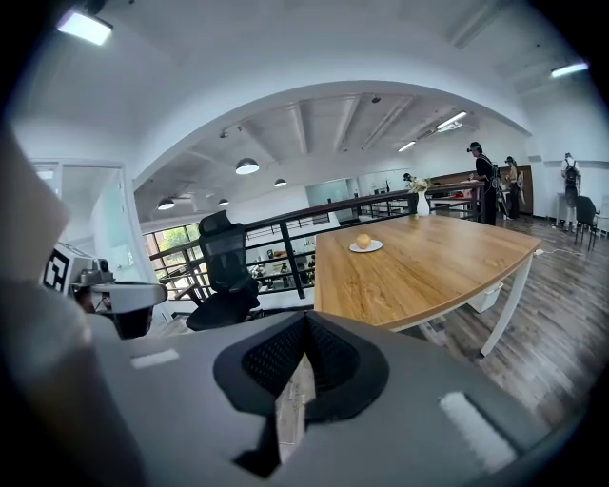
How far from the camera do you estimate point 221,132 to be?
227.7 centimetres

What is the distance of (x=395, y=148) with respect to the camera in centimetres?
500.8

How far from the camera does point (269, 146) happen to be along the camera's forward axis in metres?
4.525

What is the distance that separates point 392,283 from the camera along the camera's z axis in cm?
35.2

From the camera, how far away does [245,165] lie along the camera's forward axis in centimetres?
263.6

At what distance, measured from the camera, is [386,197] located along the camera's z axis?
1.175 m

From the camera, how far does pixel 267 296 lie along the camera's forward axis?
1.595 metres

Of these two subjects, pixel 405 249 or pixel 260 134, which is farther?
pixel 260 134

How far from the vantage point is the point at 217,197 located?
18.793 ft

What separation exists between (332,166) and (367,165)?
156.9 centimetres

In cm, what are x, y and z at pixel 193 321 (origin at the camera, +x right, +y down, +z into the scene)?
(-79.9, 57.5, 79.4)

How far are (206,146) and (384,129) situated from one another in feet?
18.611

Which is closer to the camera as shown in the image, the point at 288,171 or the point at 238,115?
the point at 238,115

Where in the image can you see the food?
(362, 240)

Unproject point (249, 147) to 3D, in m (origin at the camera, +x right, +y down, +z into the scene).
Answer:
(-1.834, -3.067, 4.062)

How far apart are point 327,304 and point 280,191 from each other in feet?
20.725

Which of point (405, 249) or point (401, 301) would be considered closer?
point (401, 301)

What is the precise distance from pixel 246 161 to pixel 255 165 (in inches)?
7.82
